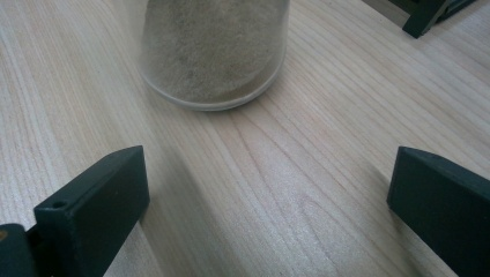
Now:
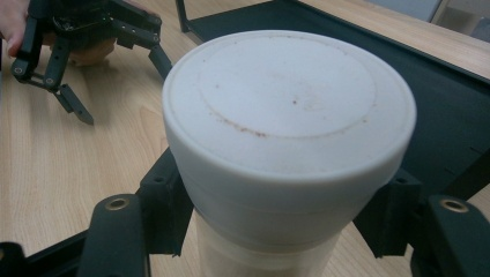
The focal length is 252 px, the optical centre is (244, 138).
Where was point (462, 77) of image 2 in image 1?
out of view
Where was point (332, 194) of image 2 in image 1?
out of view
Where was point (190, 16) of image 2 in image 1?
out of view
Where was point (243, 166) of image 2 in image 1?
out of view
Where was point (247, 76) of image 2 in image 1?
out of view
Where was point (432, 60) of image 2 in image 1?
out of view
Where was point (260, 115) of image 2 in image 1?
out of view
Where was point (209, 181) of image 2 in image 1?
out of view
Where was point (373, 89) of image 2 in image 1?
out of view
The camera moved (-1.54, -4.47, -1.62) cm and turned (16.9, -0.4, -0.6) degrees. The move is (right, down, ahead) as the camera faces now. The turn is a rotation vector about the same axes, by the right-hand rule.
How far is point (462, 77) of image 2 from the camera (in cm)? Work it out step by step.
In image 1: out of view, so can't triangulate
Depth ~ 27.6 cm
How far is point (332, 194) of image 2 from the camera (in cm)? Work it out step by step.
In image 1: out of view, so can't triangulate
Depth ~ 5.0 cm
